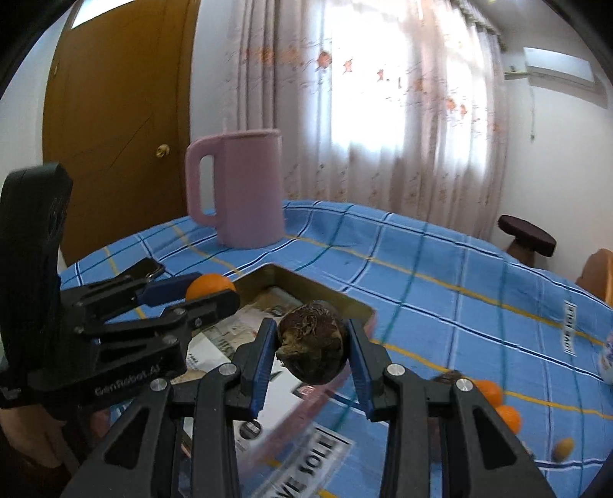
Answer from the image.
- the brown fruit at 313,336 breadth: 34 millimeters
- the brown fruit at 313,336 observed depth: 100 millimeters
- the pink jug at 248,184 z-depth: 376 millimeters
